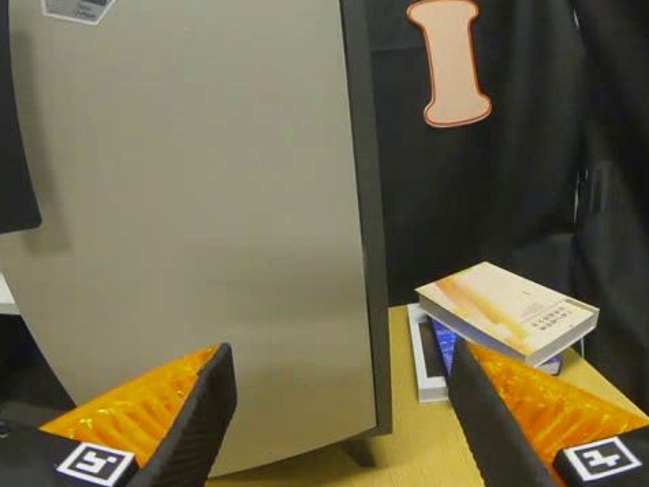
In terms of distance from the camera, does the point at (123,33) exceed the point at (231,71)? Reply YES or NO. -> NO
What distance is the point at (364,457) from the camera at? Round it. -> 20 inches
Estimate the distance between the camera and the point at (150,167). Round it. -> 9 inches
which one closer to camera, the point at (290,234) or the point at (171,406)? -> the point at (171,406)
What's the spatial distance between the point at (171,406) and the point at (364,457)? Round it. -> 19 inches
